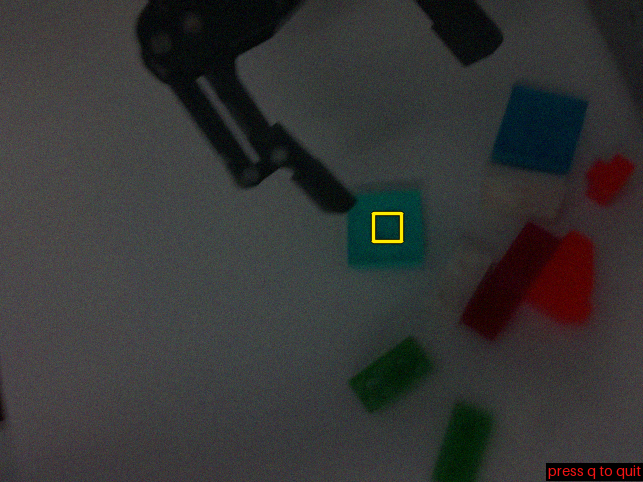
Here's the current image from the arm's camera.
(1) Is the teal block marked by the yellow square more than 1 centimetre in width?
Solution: Yes
